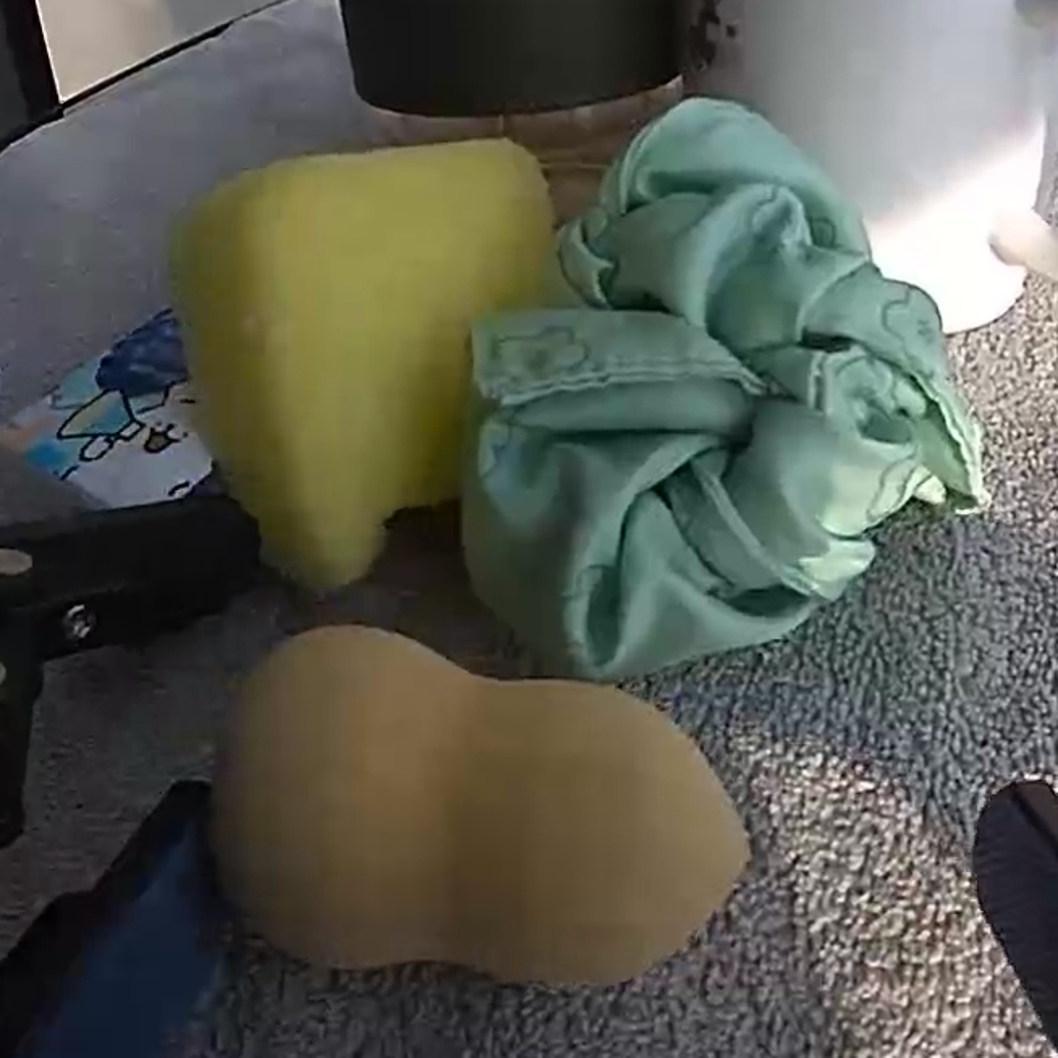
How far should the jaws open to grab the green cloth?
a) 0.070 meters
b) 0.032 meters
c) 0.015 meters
a
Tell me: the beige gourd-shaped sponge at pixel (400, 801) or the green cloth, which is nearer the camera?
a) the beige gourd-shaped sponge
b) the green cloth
a
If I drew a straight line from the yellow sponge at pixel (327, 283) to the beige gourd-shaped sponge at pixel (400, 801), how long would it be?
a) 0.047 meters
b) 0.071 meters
b
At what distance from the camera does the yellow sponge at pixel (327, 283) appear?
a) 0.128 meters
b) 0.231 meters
a
